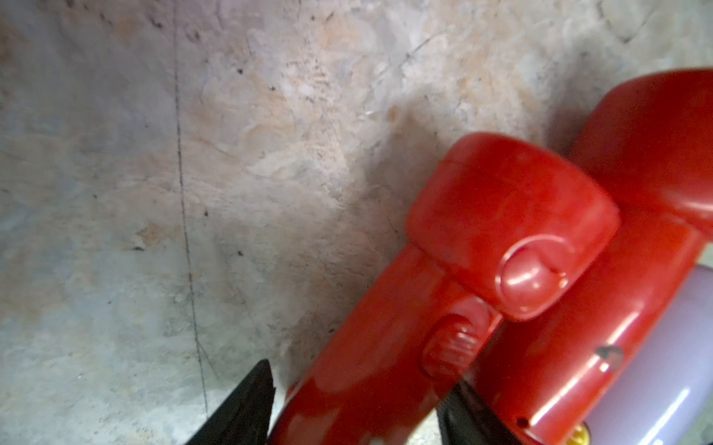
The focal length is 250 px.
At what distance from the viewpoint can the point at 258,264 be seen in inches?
3.68

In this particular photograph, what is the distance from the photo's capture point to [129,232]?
86mm

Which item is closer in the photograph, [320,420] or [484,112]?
[320,420]

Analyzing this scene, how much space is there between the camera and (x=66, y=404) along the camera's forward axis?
9.8cm

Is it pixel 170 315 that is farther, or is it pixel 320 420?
pixel 170 315

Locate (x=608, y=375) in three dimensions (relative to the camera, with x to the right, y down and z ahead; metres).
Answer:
(0.077, 0.042, 0.074)

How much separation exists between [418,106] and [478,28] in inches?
1.18

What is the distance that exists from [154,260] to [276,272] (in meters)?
0.043

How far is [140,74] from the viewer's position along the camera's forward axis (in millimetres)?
76

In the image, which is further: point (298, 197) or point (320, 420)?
point (298, 197)

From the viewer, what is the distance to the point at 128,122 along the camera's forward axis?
0.079 m

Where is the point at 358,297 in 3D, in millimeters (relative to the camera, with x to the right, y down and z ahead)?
(3, 27, 101)

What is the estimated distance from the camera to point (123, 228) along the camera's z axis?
0.281ft

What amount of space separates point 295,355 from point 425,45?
118 millimetres

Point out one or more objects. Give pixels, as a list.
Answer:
- small red flashlight (386, 347)

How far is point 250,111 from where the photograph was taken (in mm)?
82

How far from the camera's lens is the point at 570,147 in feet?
0.312

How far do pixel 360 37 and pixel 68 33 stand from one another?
85mm
